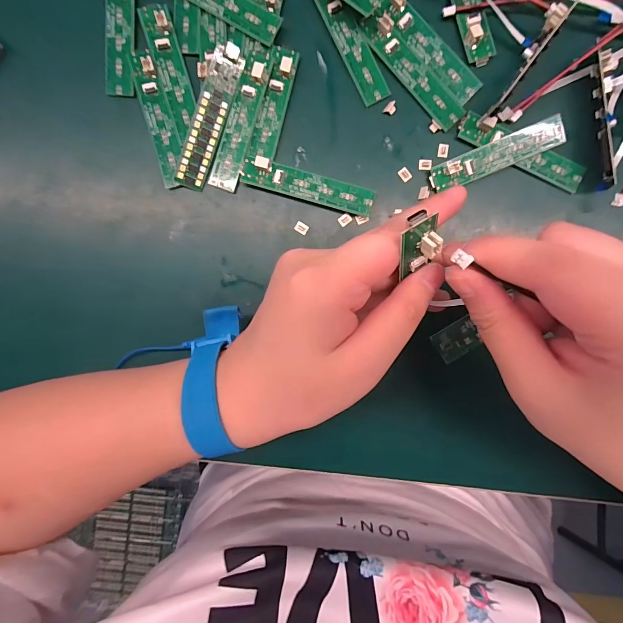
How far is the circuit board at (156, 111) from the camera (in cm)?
21.2
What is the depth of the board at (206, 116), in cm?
20.8
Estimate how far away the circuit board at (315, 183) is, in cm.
21.4
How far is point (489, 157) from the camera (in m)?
0.209
